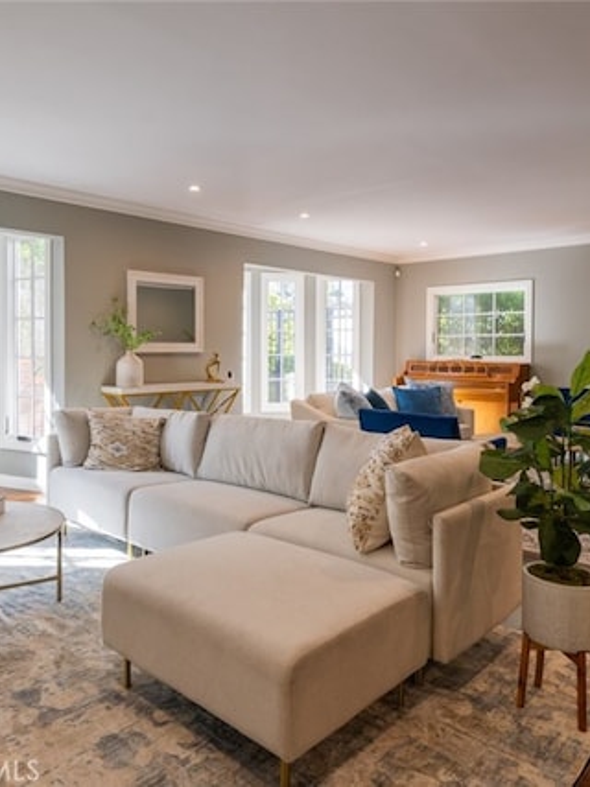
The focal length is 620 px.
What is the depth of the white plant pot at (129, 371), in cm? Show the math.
Edges: (129, 350), (129, 388)
True size ≈ 32.5 cm
Size in pixels = 388 - 350 = 38 px
Depth = focal length * true size / size in pixels = 620 * 32.5 / 38 = 530.3 cm
